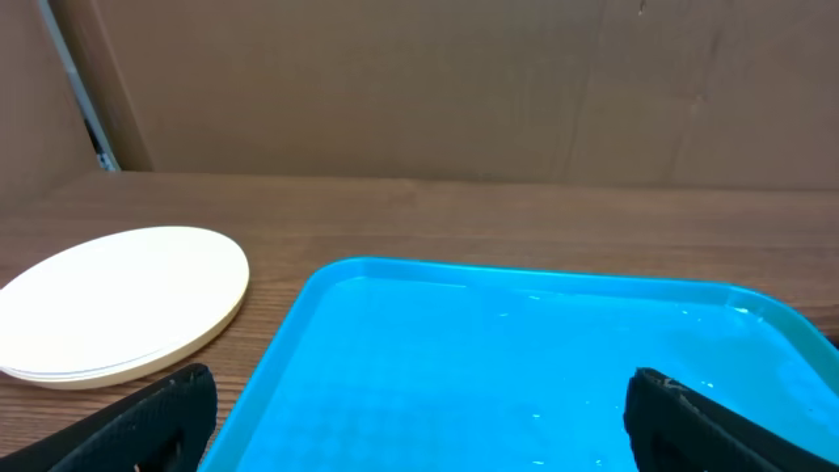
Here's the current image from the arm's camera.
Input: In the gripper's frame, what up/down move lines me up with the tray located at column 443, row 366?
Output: 15.0 cm down
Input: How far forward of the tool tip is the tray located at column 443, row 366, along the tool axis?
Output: about 16.7 cm
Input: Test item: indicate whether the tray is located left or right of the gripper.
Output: right
